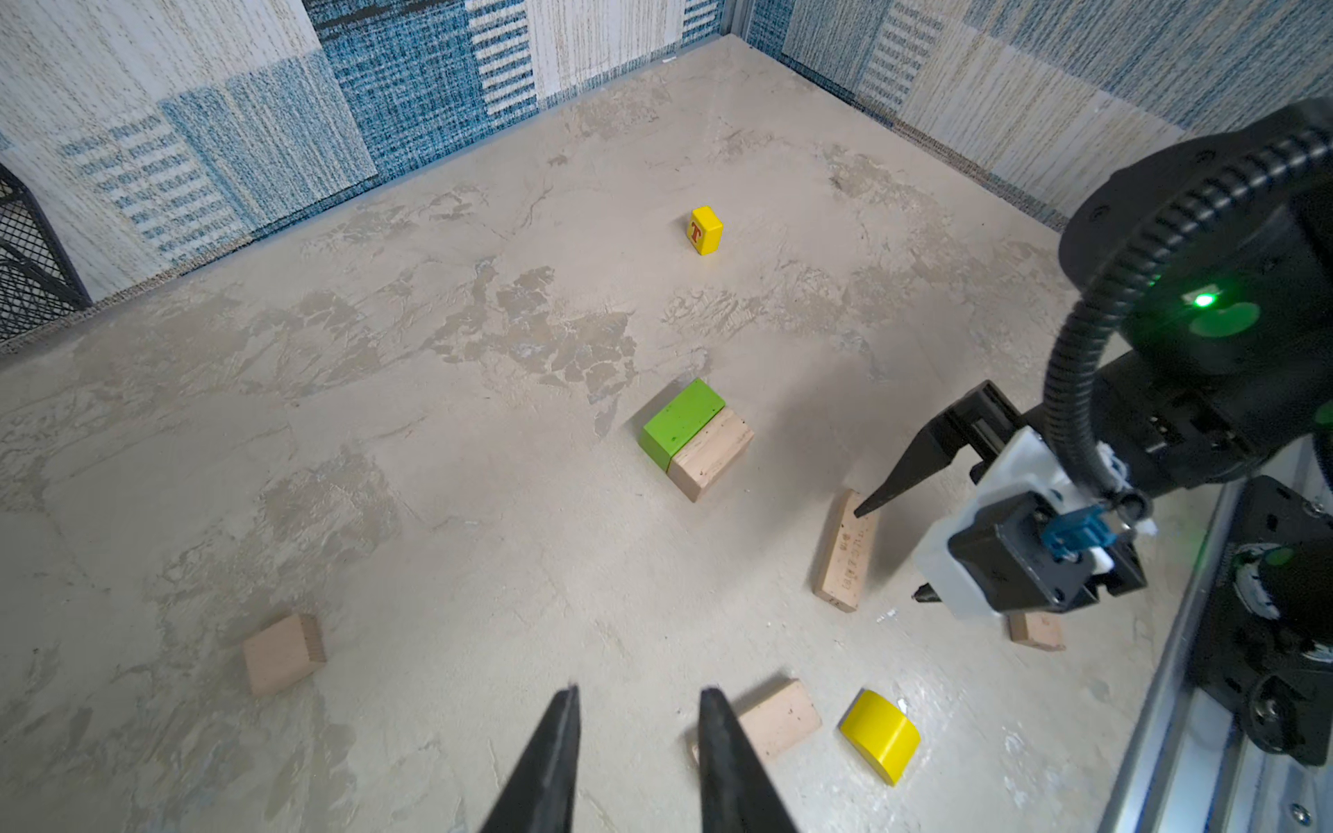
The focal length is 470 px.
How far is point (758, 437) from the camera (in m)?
0.37
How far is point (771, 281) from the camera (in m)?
0.45
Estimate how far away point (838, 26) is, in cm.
62.5
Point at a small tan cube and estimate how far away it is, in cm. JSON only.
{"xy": [284, 652], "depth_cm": 26.2}
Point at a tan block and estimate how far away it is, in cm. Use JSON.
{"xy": [710, 452], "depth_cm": 32.9}
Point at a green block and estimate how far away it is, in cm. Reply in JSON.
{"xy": [696, 403], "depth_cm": 34.7}
